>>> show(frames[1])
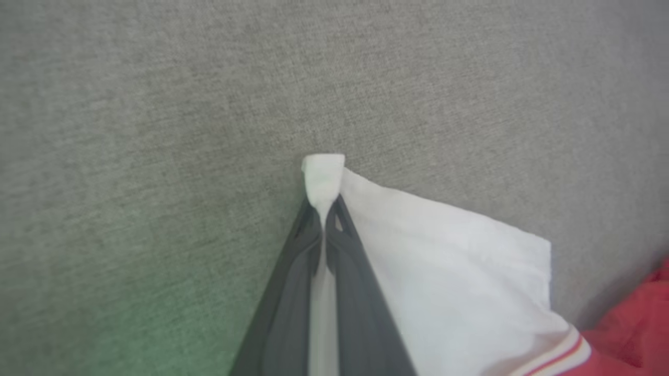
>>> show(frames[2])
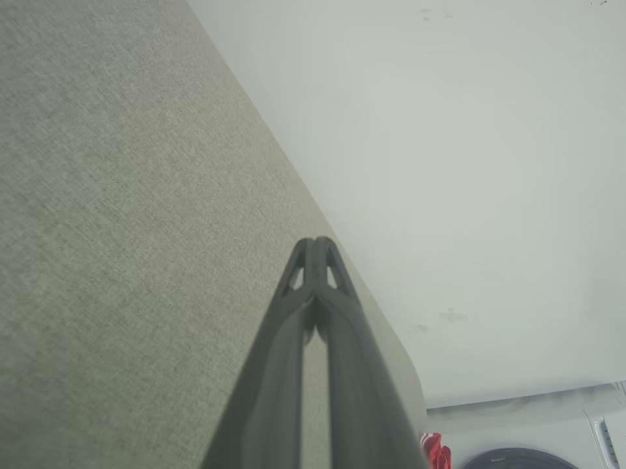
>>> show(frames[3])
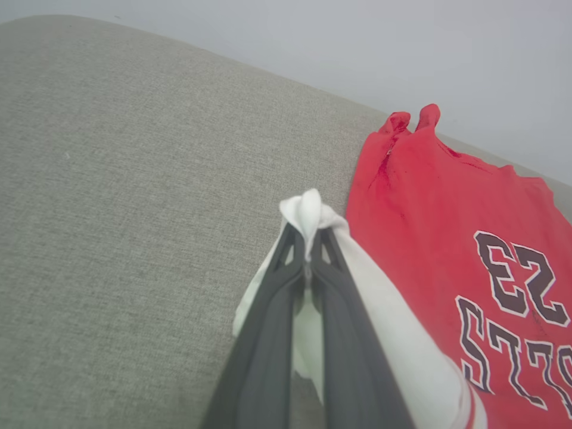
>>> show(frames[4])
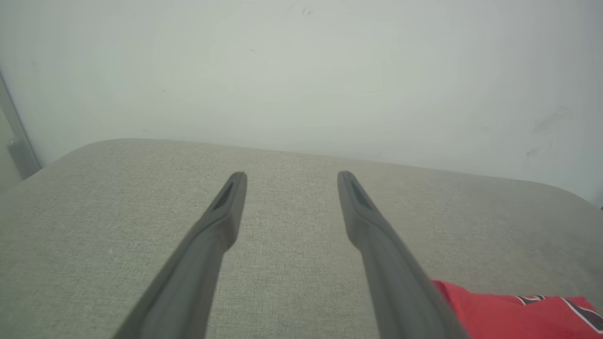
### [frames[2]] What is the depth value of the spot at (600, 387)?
The estimated depth of the spot at (600, 387) from the camera is 1.021 meters.

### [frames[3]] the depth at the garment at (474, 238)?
The garment at (474, 238) is at a depth of 0.261 meters.

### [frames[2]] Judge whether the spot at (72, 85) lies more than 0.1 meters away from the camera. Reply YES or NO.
YES.

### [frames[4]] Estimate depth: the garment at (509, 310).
Seen from the camera, the garment at (509, 310) lies at a depth of 0.211 meters.

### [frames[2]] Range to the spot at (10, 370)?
The range from the camera to the spot at (10, 370) is 0.124 meters.

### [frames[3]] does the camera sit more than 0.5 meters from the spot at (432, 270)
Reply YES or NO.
NO.

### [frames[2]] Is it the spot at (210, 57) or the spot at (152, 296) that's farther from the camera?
Of the spot at (210, 57) and the spot at (152, 296), the one with the larger depth is the spot at (210, 57).

